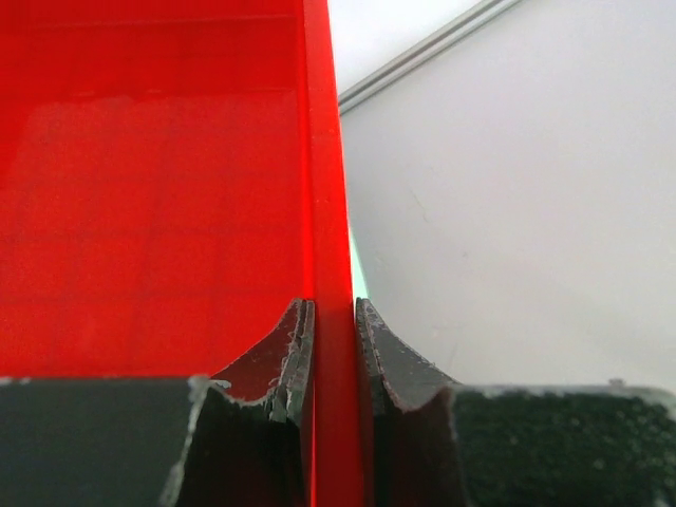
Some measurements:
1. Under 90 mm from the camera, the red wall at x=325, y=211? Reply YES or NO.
NO.
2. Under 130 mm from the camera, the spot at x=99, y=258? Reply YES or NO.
NO.
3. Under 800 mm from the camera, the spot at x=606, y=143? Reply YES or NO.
YES.
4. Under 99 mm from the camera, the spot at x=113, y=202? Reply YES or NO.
NO.
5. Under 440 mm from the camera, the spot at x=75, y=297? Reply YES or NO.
YES.
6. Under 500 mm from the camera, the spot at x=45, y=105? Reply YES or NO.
YES.
